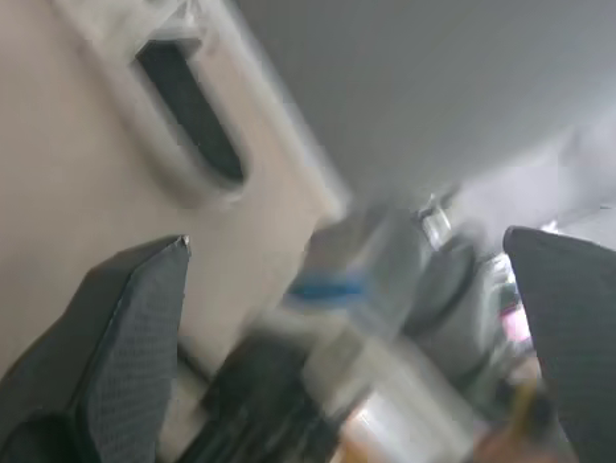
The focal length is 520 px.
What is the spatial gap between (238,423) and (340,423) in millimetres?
54

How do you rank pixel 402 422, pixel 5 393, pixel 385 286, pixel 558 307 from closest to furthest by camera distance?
pixel 5 393 → pixel 558 307 → pixel 402 422 → pixel 385 286

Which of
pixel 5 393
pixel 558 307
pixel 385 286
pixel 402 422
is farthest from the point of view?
pixel 385 286

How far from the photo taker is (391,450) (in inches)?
6.05

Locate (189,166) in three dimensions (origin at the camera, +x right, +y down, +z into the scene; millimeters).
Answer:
(-76, -43, 336)

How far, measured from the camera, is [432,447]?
158 millimetres

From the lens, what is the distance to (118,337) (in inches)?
2.63

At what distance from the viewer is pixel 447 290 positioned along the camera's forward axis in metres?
0.277

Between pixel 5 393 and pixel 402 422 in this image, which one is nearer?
pixel 5 393

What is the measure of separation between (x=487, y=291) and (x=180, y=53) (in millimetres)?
276

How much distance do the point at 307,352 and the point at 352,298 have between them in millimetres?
33

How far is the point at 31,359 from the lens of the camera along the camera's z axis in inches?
2.53

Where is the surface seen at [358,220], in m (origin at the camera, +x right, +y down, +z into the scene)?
(0.026, -0.006, 0.263)

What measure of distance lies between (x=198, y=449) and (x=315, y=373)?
5.8cm

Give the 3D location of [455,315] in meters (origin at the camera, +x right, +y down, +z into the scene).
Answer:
(0.079, 0.044, 0.279)

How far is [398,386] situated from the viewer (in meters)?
0.154

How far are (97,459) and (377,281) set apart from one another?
0.587ft

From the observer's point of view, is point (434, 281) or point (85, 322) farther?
point (434, 281)

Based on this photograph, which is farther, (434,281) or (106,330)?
(434,281)

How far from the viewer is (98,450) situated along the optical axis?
6.1 centimetres

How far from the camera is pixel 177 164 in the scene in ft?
1.099

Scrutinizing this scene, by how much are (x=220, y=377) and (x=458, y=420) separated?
9.5cm

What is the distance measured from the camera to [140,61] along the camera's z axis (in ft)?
1.085
